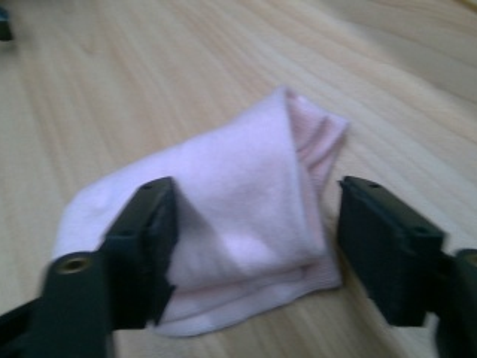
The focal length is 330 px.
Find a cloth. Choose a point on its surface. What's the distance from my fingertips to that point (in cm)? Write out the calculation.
Where the fingertips would meet: at (254, 197), depth ≈ 11.2 cm
Cloth: at (248, 170), depth ≈ 10.2 cm
Ahead = object depth - fingertip depth = 10.2 - 11.2 = -1.0 cm
Right of the fingertips ≈ -0.3 cm
Down from the fingertips ≈ -0.9 cm
Total distance = √(ahead² + right² + down²) = √((-1.0)² + (-0.3)² + (-0.9)²) = 1.4 cm
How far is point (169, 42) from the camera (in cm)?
17.1
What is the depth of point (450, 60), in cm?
12.9
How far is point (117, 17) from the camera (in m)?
0.193
